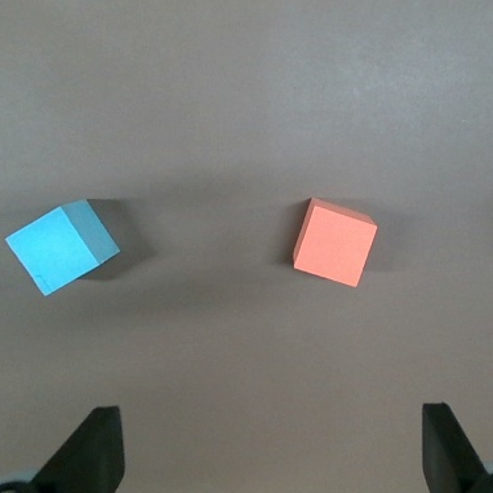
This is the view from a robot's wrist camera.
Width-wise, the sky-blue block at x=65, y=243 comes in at 74 mm.
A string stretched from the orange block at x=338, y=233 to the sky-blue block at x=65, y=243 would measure 236 mm.
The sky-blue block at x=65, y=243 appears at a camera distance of 438 mm.
